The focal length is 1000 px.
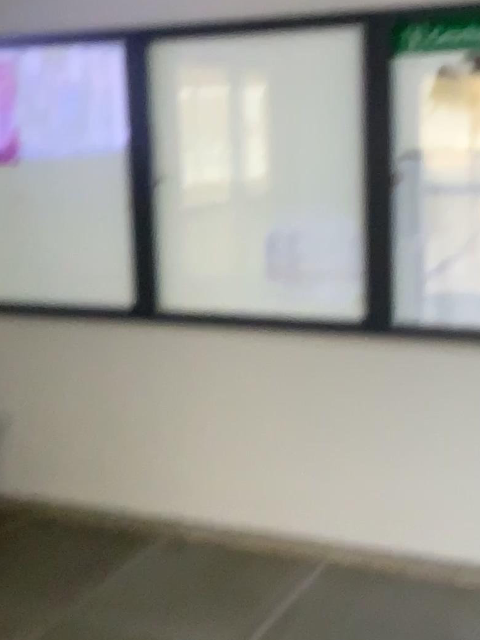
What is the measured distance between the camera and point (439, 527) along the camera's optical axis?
3.60m

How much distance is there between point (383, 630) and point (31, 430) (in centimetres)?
187

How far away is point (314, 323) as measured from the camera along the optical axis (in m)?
3.66

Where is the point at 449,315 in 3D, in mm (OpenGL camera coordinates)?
(721, 17, -3424)

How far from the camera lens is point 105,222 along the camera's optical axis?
4.02m

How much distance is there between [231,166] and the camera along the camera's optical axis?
12.2 ft

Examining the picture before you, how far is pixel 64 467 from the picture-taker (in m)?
4.33

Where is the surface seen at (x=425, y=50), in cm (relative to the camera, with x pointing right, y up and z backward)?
(62, 90, -329)

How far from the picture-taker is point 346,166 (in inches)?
138

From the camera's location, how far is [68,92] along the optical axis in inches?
157

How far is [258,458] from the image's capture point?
12.8 ft

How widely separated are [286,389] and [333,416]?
0.68ft

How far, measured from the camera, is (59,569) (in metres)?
3.74

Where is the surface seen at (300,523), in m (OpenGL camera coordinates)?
(0.23, -0.77, -3.86)
